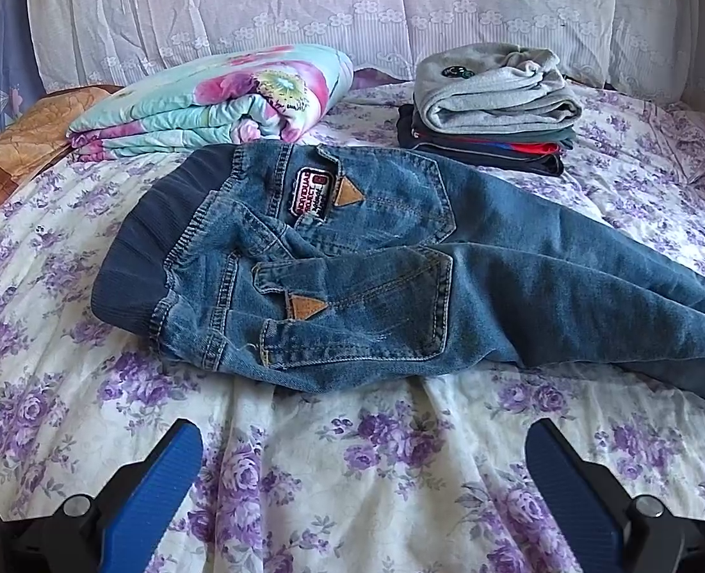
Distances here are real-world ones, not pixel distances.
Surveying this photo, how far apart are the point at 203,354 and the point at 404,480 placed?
0.365 feet

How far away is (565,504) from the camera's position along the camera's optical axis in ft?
0.25

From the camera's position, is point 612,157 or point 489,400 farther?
point 612,157

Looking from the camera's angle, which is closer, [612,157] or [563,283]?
[563,283]

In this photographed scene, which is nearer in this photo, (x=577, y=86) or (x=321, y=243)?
(x=321, y=243)

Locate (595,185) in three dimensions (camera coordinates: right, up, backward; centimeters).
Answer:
(36.8, 16.1, -50.6)

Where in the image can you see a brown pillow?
(0, 163)

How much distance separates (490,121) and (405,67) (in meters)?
0.42

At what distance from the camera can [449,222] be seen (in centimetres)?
31.4

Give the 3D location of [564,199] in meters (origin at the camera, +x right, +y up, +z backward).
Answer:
(0.266, 0.114, -0.440)

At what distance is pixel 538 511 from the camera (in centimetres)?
14.6

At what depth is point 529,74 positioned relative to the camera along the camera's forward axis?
459 millimetres

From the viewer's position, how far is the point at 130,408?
178 mm

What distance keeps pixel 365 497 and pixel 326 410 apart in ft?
0.18

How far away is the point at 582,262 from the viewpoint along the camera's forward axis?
275 mm

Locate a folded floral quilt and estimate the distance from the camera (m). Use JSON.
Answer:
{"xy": [218, 99], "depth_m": 0.497}

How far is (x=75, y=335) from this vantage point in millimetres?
224

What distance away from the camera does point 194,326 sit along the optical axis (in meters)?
0.18

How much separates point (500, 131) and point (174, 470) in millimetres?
548
